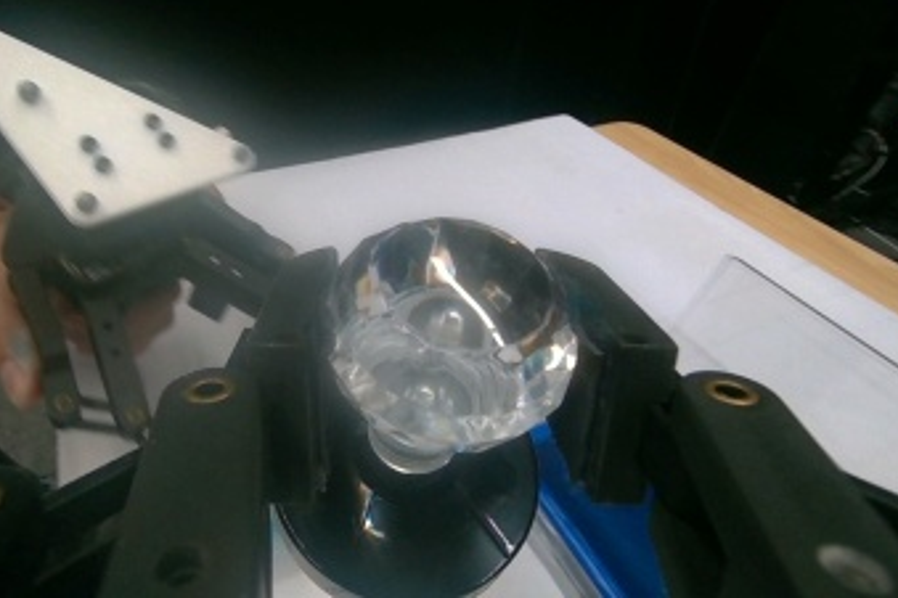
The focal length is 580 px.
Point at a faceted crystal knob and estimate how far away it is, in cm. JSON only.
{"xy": [454, 353], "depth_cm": 8.1}
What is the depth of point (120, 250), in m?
0.209
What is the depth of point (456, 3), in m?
1.147
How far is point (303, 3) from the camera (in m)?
0.976
